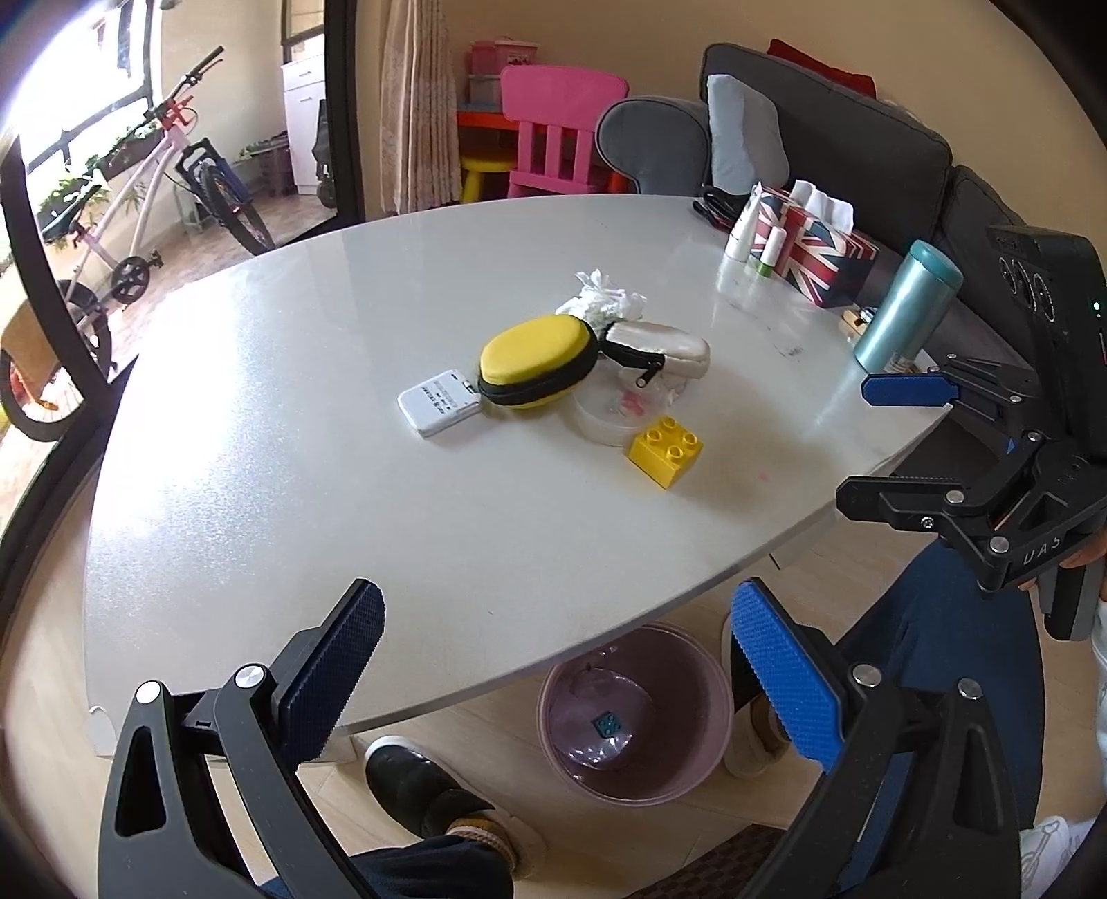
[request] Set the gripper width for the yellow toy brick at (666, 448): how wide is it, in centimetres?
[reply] 3.3 centimetres
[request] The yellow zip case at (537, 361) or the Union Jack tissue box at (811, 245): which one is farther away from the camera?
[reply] The Union Jack tissue box
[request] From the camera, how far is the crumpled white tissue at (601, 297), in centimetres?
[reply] 31.0 centimetres
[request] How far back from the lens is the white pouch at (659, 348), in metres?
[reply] 0.262 metres
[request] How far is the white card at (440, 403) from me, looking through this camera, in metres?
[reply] 0.261 metres
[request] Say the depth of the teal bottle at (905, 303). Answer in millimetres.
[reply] 290 millimetres
